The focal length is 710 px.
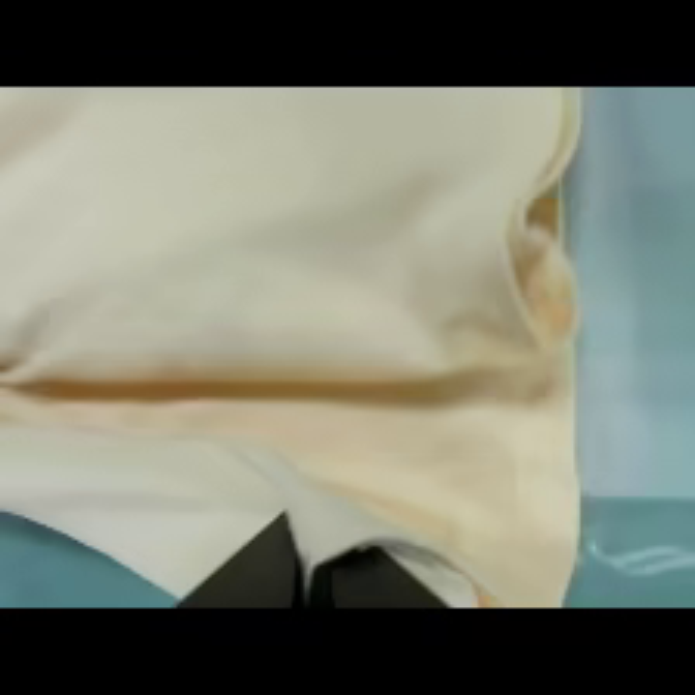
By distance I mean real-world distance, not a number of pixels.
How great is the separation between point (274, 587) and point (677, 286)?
5.26 inches

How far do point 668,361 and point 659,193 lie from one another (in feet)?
0.15

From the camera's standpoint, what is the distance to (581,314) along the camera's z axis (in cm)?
20.6

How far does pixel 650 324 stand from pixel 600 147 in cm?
5.0

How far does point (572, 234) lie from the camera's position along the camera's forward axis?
0.20m

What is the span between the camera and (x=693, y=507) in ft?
0.67

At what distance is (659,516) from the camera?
210 millimetres

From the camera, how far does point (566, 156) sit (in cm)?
19.5

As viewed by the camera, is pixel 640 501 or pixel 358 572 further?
pixel 640 501

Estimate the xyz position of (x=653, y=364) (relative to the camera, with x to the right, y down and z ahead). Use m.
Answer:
(0.098, -0.006, 0.198)

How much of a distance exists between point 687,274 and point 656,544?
8.1cm

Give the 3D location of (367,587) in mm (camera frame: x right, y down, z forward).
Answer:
(13, 40, 139)

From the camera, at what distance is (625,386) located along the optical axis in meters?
0.20

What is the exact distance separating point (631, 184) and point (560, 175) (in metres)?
0.02

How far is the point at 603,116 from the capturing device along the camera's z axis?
0.19 m

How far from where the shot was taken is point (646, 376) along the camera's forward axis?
0.20 metres

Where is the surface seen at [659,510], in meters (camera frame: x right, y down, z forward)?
(0.105, 0.036, 0.209)

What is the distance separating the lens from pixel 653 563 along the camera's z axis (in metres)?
0.21
